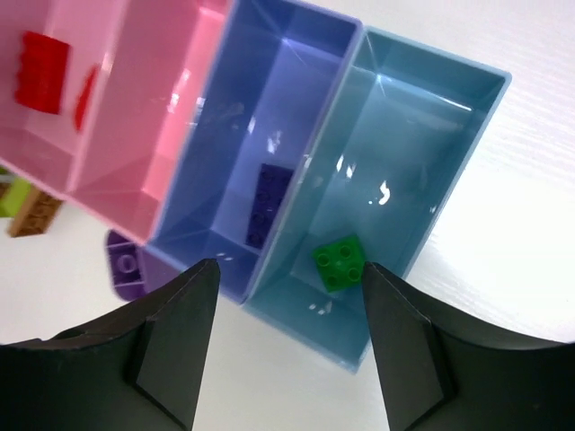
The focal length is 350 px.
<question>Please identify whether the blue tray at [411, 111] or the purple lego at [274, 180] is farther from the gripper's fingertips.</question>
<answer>The blue tray</answer>
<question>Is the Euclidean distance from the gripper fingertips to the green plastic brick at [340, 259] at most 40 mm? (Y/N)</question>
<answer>N</answer>
